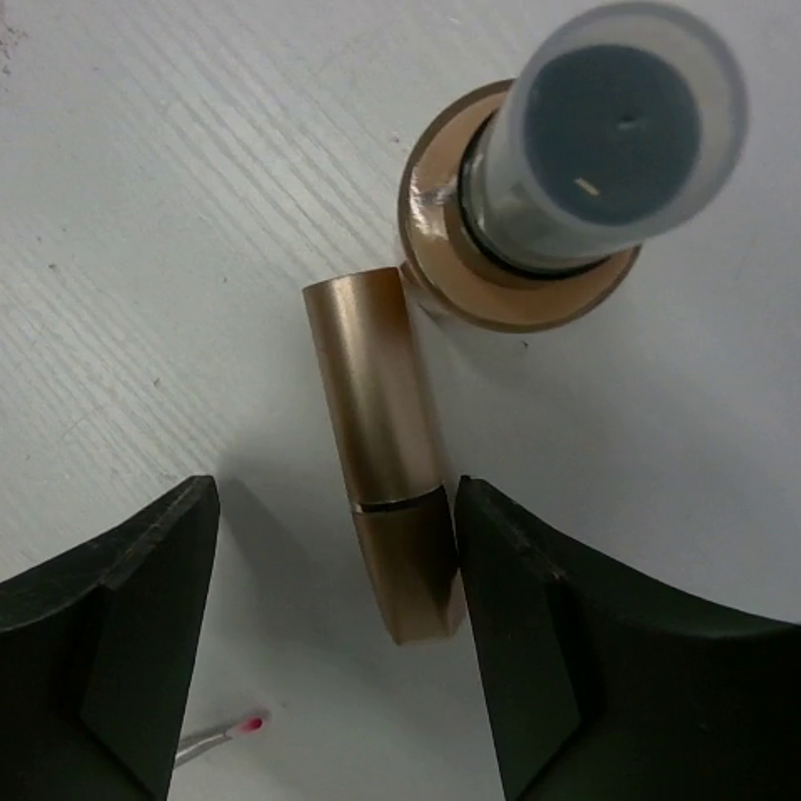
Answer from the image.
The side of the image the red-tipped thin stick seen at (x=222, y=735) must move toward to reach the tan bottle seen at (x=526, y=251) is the right.
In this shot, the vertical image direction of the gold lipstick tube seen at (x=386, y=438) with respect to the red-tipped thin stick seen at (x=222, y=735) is up.
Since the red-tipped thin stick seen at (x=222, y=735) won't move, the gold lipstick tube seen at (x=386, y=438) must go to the left in the image to meet it.
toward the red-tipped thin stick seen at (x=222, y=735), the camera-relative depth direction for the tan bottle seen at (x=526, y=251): farther
